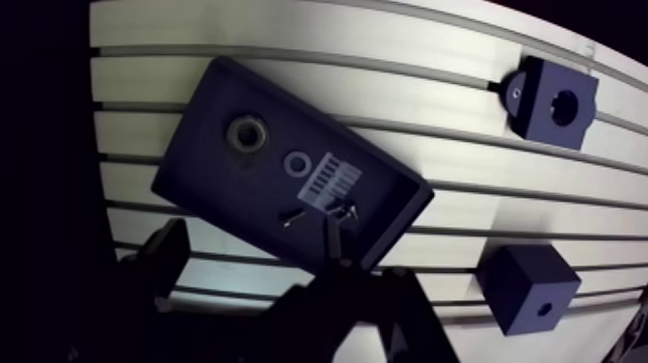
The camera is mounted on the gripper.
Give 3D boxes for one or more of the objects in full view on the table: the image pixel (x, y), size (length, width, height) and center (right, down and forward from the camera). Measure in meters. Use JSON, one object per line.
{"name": "dark blue block", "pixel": [545, 101], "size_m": [0.103, 0.072, 0.026], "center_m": [0.207, -0.075, 0.290]}

